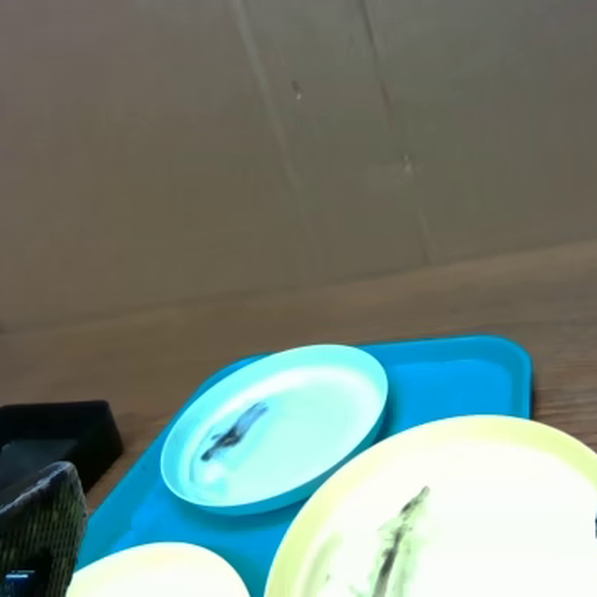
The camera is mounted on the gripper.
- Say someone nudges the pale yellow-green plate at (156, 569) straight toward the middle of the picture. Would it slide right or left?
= right
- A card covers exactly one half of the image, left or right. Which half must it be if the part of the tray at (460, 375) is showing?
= left
